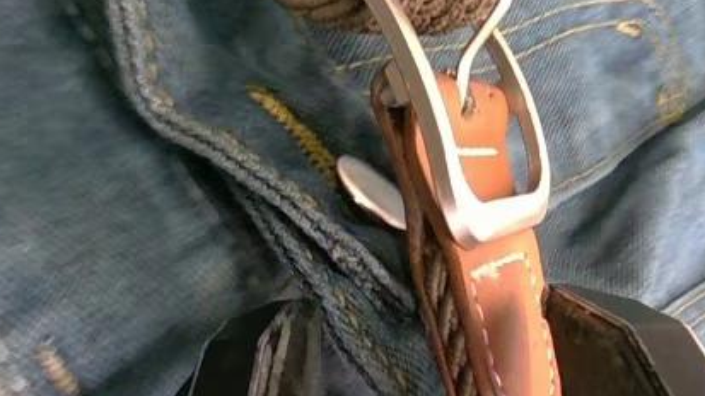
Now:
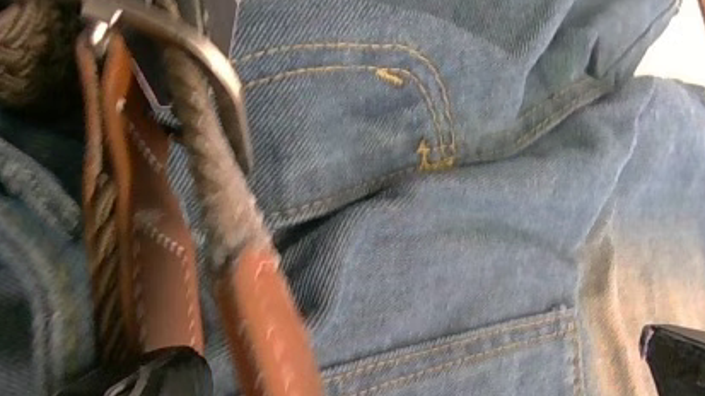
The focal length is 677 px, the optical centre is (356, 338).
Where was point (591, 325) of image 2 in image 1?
out of view
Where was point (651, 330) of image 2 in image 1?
on the gripper
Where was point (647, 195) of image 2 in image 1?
out of view
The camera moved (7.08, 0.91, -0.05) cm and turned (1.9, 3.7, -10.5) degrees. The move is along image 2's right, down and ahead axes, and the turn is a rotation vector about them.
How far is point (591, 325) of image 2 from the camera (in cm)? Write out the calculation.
In image 1: out of view, so can't triangulate
Estimated depth ≈ 29.1 cm
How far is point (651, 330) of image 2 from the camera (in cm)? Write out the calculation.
In image 1: it moves with the camera, so can't triangulate
Estimated depth ≈ 10.1 cm
